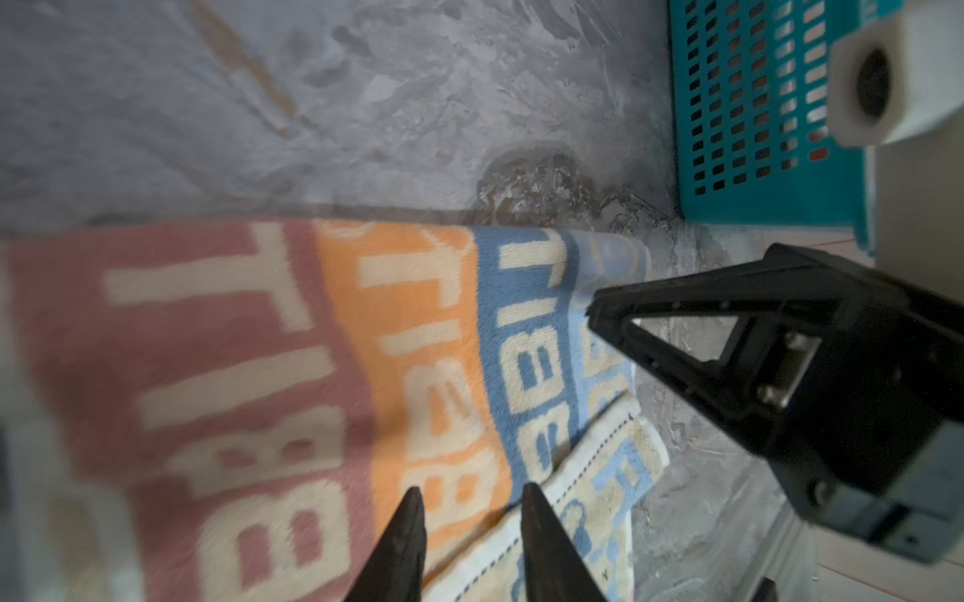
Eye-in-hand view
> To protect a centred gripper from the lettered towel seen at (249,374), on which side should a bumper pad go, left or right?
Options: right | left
left
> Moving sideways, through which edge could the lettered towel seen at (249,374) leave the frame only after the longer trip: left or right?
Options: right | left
right
